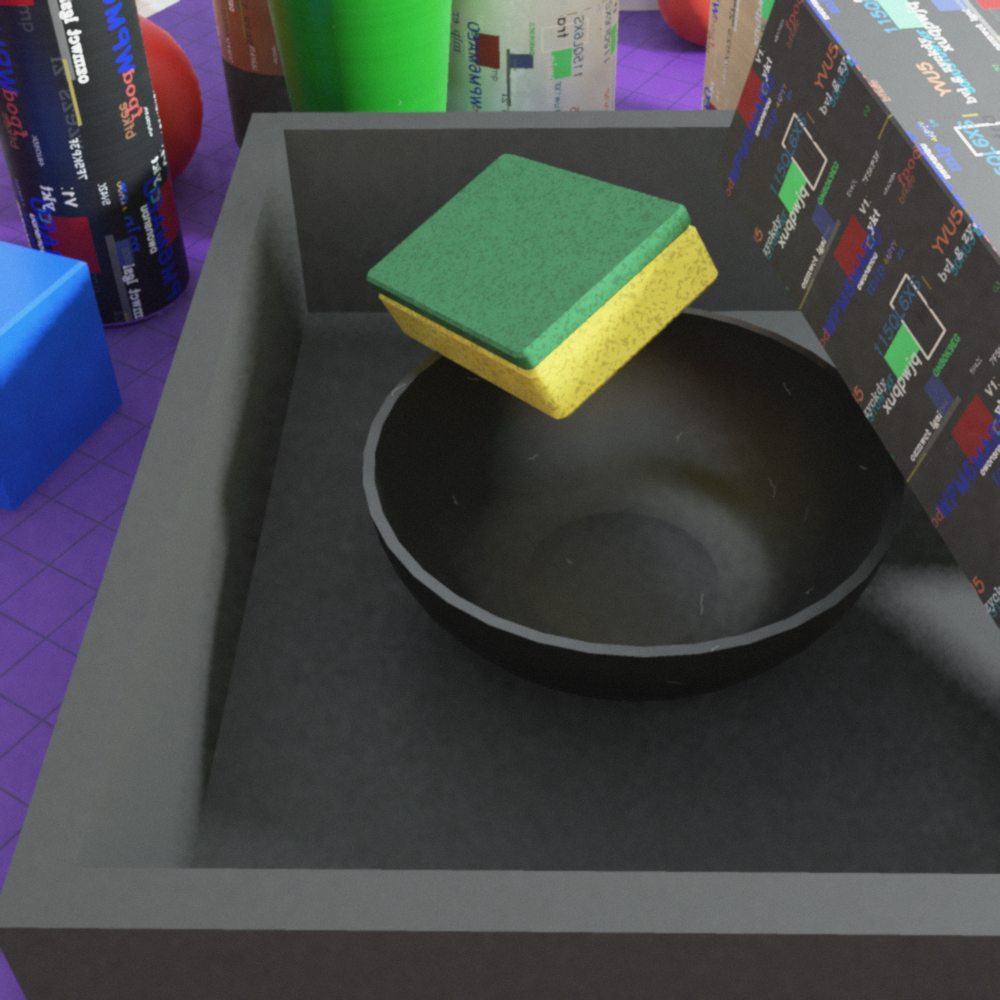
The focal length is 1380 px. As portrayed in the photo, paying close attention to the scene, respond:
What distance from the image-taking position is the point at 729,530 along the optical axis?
0.403m

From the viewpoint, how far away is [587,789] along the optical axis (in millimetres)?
343

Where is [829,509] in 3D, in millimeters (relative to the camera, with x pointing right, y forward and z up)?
(92, 382, -3)

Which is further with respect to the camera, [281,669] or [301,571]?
[301,571]

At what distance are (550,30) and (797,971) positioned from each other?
0.370 metres

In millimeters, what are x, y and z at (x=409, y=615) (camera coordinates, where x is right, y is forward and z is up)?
(-25, 387, -33)

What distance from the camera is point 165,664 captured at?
1.003 feet

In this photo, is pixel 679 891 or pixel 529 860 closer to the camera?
pixel 679 891

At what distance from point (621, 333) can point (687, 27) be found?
351 mm

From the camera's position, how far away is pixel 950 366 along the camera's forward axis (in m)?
0.317

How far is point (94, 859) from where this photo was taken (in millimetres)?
257

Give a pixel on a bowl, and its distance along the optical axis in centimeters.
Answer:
[637, 512], 41.1 centimeters

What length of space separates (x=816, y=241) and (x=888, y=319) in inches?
1.38

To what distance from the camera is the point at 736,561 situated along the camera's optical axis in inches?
15.52

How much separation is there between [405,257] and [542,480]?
0.256 ft

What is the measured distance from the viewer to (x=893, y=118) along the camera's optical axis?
0.322 metres

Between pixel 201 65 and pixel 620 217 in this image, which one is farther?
pixel 201 65

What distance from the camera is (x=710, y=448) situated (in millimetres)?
414
